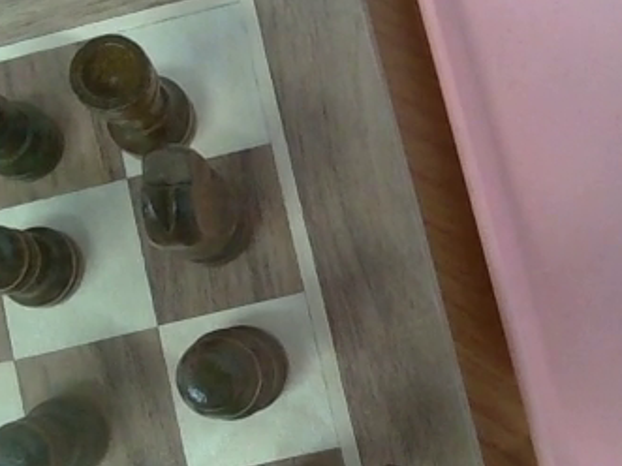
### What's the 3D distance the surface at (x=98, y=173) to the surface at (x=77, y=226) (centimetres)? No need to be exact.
1 cm.

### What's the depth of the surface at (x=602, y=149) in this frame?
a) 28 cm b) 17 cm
b

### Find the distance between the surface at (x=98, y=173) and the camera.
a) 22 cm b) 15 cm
b

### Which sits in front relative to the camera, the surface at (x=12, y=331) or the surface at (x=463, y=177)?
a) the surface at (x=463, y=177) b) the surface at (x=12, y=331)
b

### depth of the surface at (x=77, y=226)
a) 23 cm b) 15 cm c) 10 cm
b

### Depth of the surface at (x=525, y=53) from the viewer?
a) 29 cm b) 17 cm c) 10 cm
b

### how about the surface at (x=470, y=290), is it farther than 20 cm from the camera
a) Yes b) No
b

